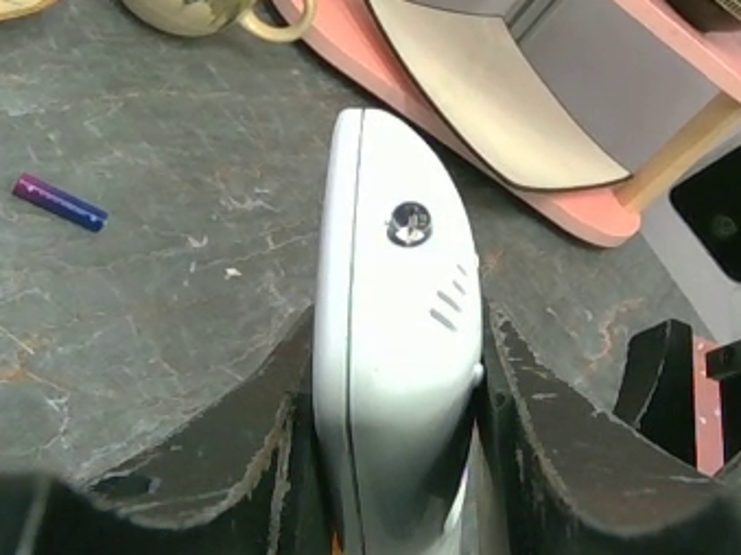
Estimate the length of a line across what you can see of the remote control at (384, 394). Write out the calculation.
Physical size ≈ 2.0 cm
Edge pixels: (311, 394), (475, 394)
Apparent size = 475 − 311 = 164 px
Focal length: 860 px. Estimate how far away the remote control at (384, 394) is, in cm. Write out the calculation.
Depth = focal length × physical size ÷ apparent size = 860 × 2.0 ÷ 164 = 10.5 cm
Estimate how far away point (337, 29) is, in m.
0.655
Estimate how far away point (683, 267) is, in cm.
83.6
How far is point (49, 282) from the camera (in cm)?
37.6
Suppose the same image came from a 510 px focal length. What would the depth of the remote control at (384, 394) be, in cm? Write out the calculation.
Depth = focal length × physical size ÷ apparent size = 510 × 2.0 ÷ 164 = 6.2 cm
